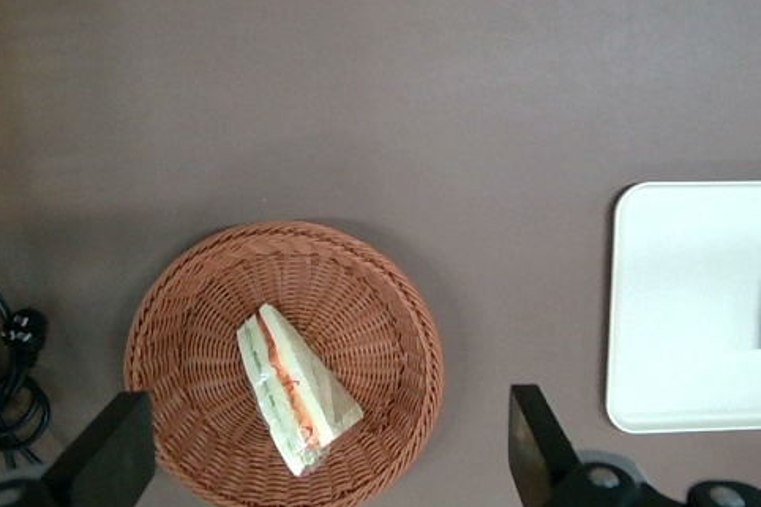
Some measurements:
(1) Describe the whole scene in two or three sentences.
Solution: A round woven wicker basket holding a wrapped sandwich sits on a plain grey-brown surface, with a white tray with rounded corners to the right. Black gripper parts reach in from the bottom edge, and a coiled black cable with a plug lies at the left.
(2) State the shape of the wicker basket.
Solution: Round, like a shallow bowl
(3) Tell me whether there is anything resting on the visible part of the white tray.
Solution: No, the visible part of the white tray is empty.
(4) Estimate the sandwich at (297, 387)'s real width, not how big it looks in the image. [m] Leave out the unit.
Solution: 0.067
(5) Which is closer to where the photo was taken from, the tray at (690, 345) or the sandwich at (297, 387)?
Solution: sandwich
